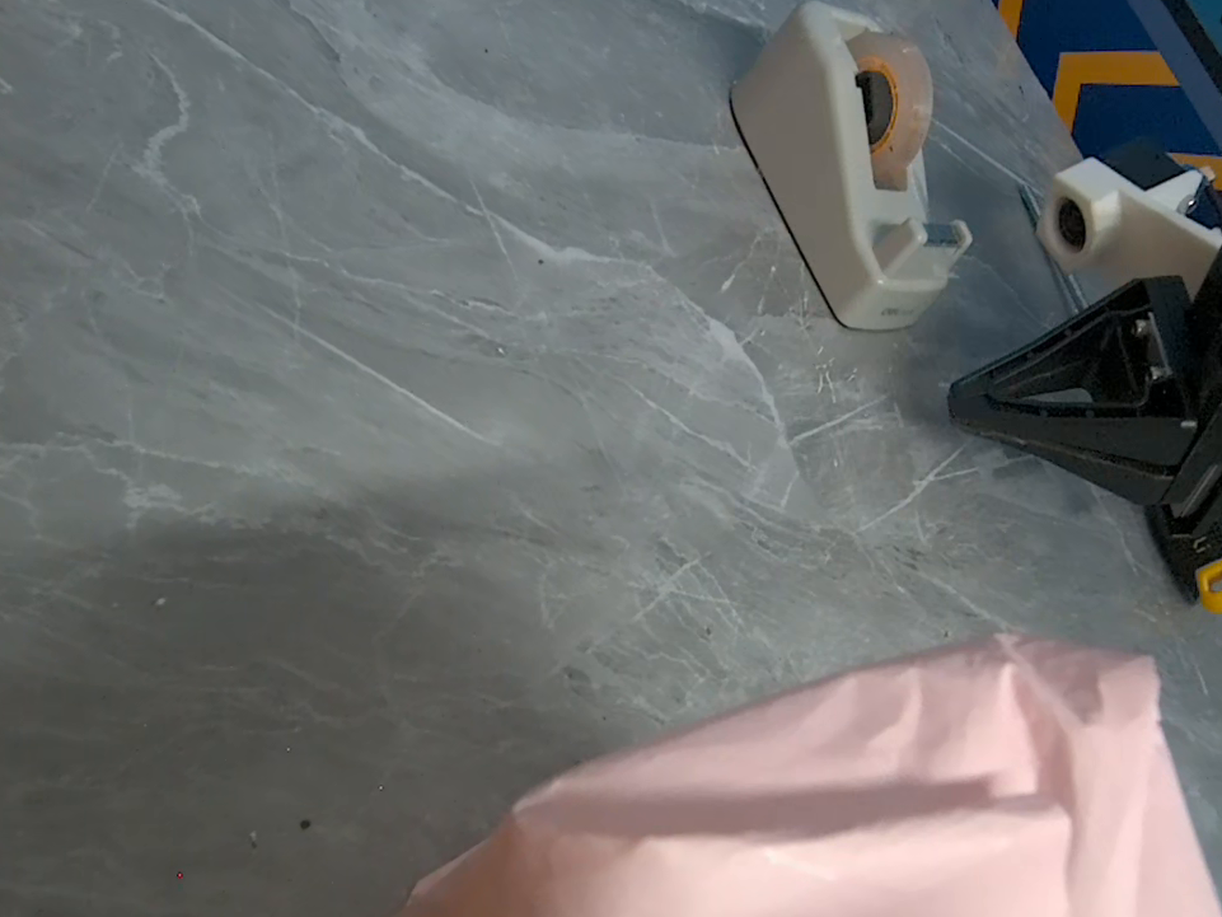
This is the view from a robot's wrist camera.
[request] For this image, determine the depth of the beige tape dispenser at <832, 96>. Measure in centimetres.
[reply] 33 centimetres.
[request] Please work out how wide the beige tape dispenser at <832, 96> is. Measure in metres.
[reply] 0.07 metres.
